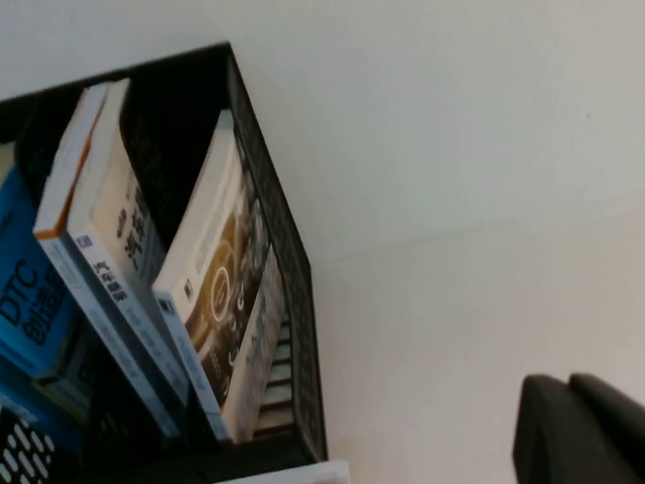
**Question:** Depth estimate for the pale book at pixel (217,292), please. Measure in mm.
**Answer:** Roughly 413 millimeters.

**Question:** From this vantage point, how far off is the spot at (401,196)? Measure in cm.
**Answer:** I'd say 62.5 centimeters.

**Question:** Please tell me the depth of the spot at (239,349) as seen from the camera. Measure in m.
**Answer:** I'd estimate 0.454 meters.

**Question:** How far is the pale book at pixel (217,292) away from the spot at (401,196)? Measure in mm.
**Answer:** Around 277 millimeters.

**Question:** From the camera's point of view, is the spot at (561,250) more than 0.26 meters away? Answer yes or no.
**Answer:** Yes.

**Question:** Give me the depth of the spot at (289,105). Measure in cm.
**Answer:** The depth is 55.0 centimeters.

